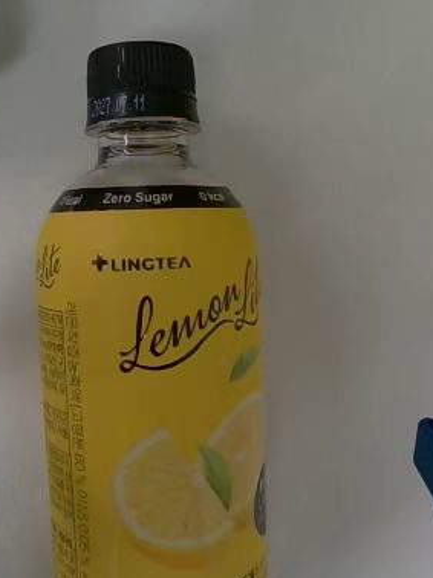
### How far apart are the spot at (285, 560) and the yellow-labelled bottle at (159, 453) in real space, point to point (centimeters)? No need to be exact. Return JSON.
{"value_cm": 11}

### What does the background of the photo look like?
It is a plain, pale grey or off-white surface.

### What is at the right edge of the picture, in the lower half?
Part of a blue object

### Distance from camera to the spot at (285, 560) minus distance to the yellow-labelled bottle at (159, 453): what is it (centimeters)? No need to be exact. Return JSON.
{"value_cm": 8}

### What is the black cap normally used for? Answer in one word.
Sealing

